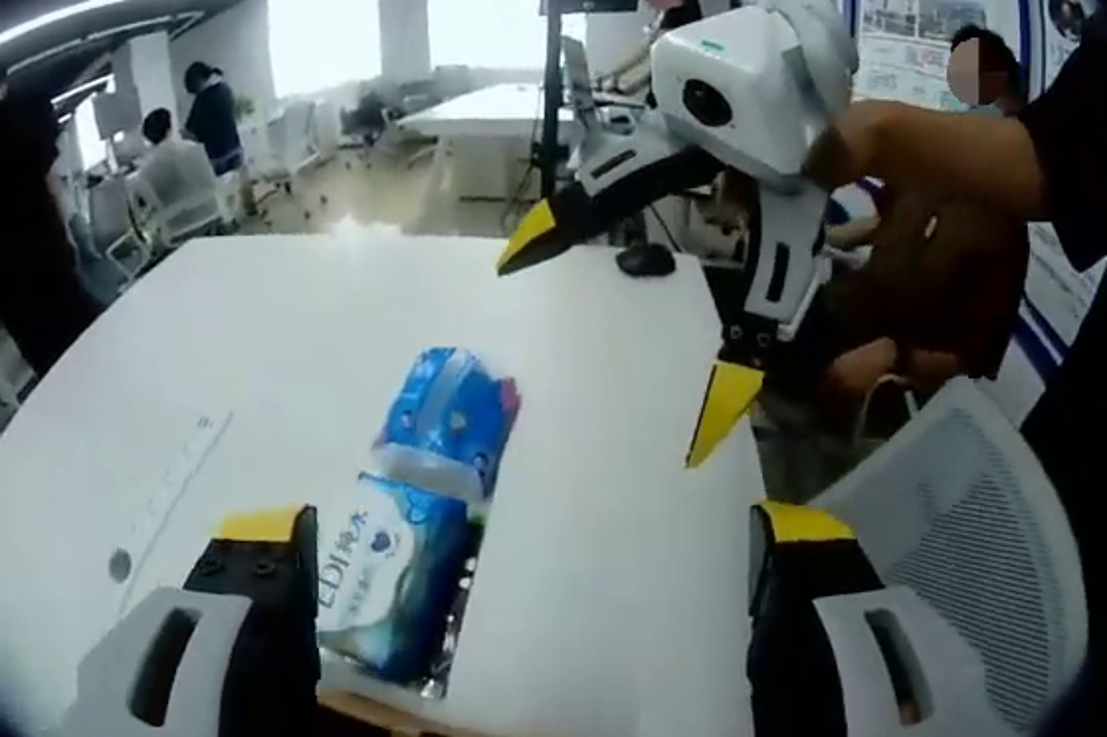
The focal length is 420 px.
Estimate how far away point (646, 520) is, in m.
0.31
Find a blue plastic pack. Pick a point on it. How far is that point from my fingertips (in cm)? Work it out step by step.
Where the fingertips would meet: at (518, 492), depth: about 12.4 cm
Blue plastic pack: at (454, 415), depth: about 34.6 cm
Forward = object depth - fingertip depth = 34.6 - 12.4 = 22.2 cm
Right of the fingertips: about -5.8 cm
Down from the fingertips: about 2.1 cm
Straight-line distance = sqrt(forward^2 + right^2 + down^2) = sqrt(22.2^2 + (-5.8)^2 + 2.1^2) = 23.0 cm
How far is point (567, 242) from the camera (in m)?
0.22
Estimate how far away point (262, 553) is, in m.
0.07
